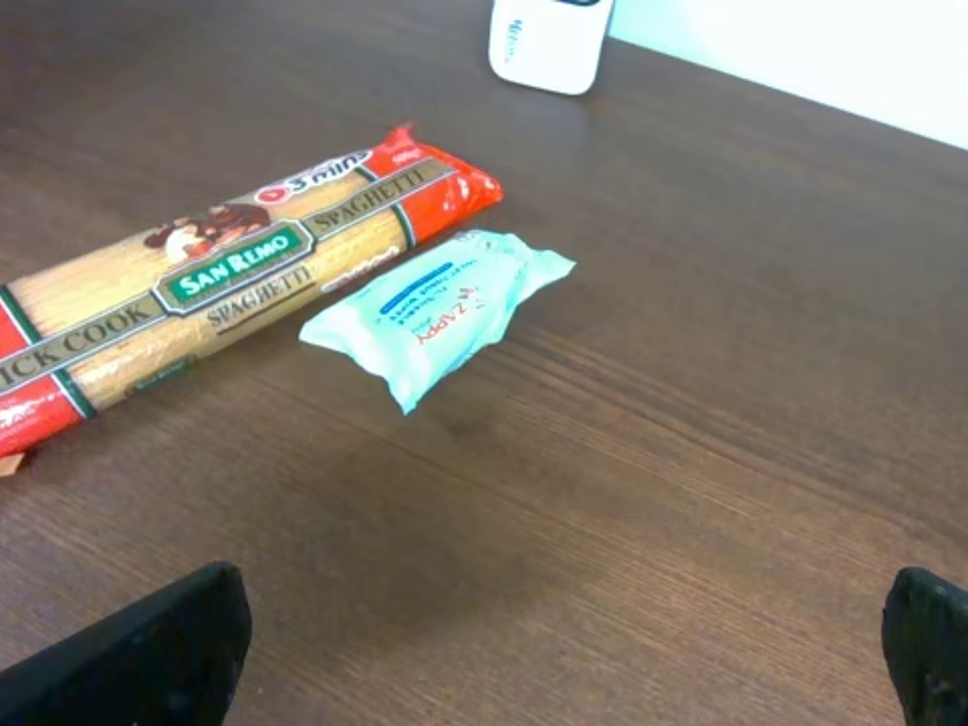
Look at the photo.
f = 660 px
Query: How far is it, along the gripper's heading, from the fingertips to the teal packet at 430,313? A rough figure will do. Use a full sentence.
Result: Looking down the gripper's axis, the fingertips are behind the teal packet at 430,313 by 23 cm.
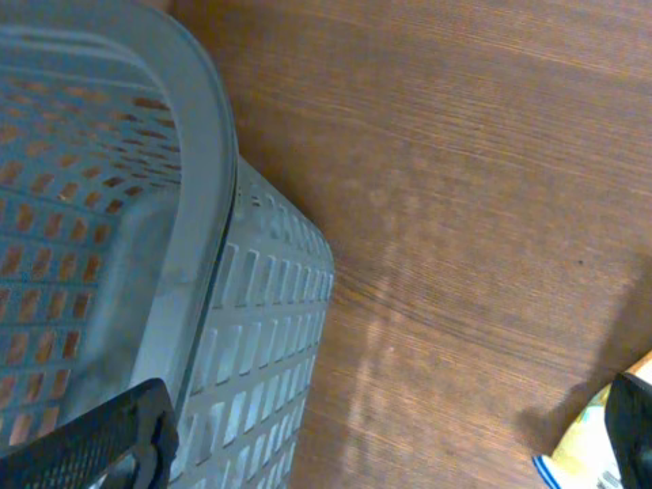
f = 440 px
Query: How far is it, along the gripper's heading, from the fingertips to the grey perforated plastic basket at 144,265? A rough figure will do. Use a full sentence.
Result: Looking down the gripper's axis, the fingertips are behind the grey perforated plastic basket at 144,265 by 31 cm.
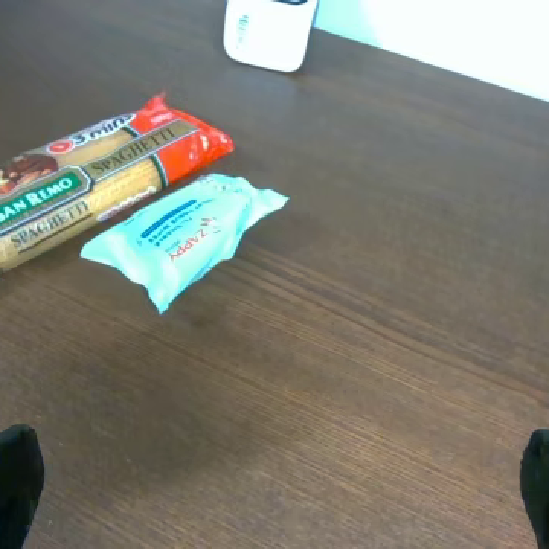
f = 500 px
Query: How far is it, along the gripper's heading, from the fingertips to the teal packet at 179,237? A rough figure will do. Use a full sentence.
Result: Looking down the gripper's axis, the fingertips are behind the teal packet at 179,237 by 23 cm.
